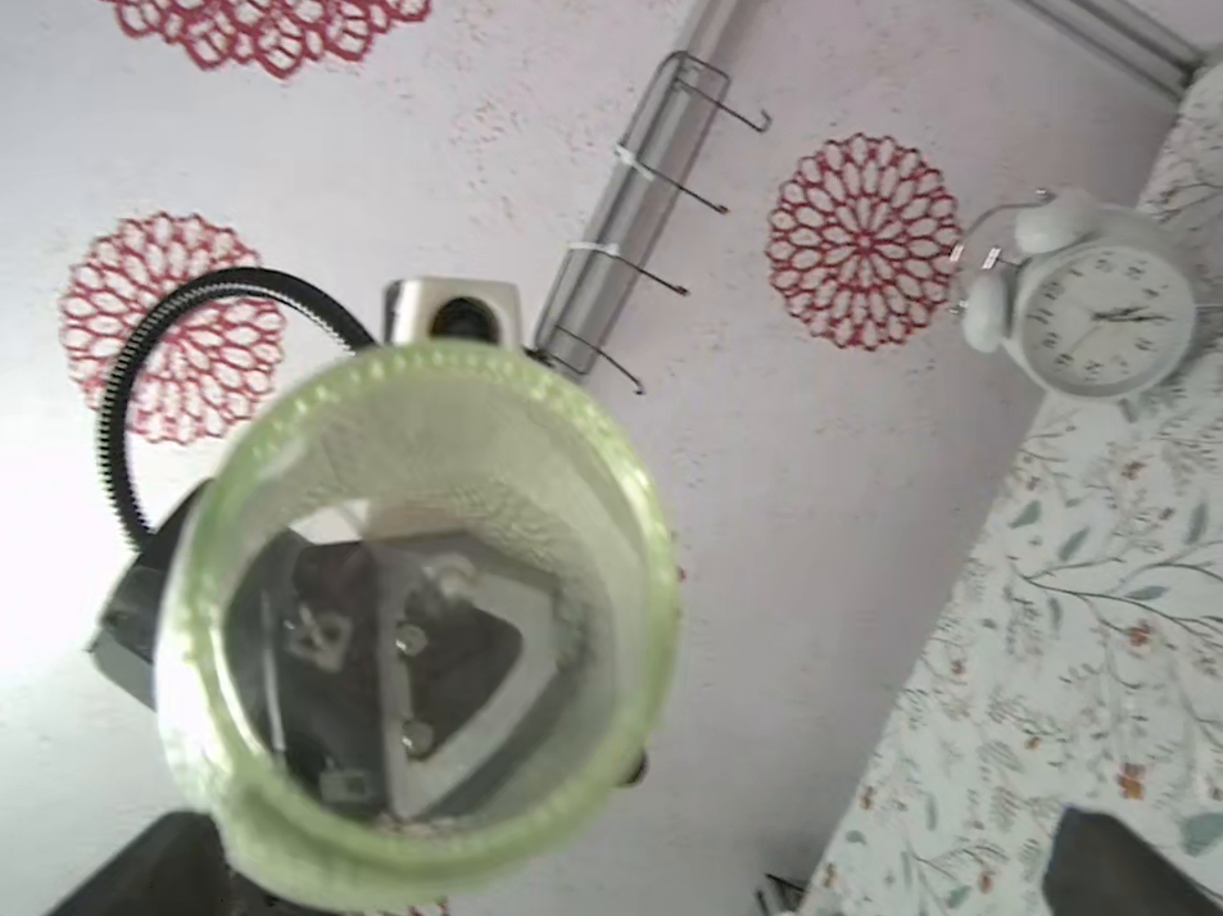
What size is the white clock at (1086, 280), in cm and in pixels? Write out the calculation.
True size ≈ 11.4 cm
Opposite edges: (1063, 395), (1101, 206)
Apparent size = √((1101 - 1063)² + (395 - 206)²) = 193 px
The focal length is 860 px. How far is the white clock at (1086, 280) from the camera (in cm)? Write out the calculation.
Depth = focal length × true size / apparent size = 860 × 11.4 / 193 = 50.8 cm
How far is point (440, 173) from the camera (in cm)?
69.0
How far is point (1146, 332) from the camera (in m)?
0.54
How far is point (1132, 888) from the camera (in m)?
0.08
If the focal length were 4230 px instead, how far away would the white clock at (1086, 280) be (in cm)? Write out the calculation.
Depth = focal length × true size / apparent size = 4230 × 11.4 / 193 = 249.9 cm
